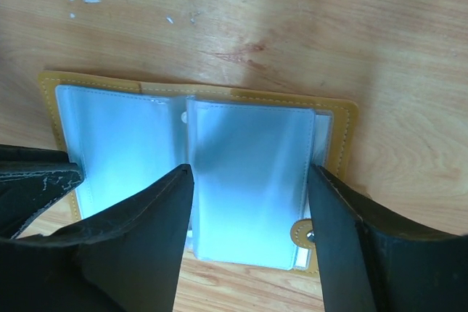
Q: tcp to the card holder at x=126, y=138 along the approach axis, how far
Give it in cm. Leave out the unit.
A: 1.9
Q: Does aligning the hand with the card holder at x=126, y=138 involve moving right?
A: Nope.
